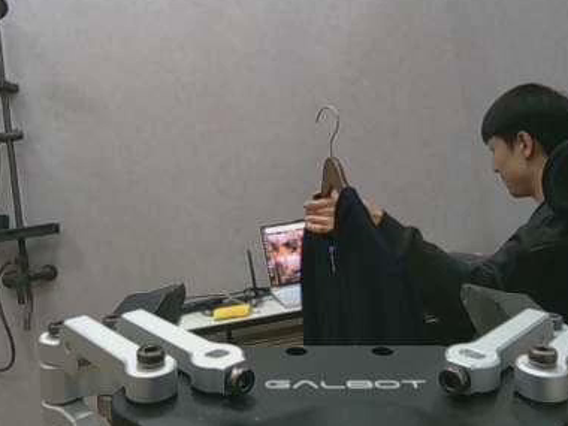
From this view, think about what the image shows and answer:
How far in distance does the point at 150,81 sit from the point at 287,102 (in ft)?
1.84

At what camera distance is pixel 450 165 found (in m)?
2.46

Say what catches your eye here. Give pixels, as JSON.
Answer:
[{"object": "hanger", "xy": [332, 163]}]

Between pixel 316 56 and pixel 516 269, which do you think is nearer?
pixel 516 269

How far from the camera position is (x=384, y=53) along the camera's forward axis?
2.42 meters

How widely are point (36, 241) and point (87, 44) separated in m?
0.80

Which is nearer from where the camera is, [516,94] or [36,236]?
[516,94]

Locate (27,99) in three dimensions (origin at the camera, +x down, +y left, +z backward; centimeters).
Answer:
(-44.6, 100.2, -226.8)

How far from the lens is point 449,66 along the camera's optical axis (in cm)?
245.2

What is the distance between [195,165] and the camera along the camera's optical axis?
234.1cm

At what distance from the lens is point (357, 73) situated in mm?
2409

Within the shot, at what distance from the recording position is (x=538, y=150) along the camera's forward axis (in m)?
1.27

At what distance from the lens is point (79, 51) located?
228.6 centimetres

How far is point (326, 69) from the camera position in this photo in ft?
7.86

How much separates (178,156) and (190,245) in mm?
359

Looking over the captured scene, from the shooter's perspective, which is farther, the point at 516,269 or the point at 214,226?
the point at 214,226

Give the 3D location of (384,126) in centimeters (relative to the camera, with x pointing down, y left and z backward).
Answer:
(-36.6, -42.3, -242.3)

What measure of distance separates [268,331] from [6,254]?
1.06 meters
